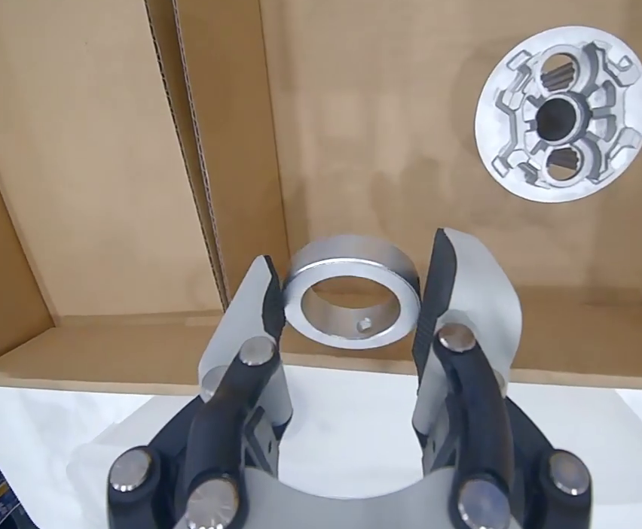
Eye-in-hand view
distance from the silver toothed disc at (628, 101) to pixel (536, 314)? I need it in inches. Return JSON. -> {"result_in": 4.4}
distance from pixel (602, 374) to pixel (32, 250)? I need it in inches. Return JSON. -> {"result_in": 14.8}
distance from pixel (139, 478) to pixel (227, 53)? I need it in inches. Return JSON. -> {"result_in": 6.3}
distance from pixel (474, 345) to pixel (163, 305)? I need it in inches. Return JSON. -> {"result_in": 10.0}
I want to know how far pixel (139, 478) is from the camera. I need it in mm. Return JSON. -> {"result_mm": 75}
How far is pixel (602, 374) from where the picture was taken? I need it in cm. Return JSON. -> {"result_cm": 14.1}
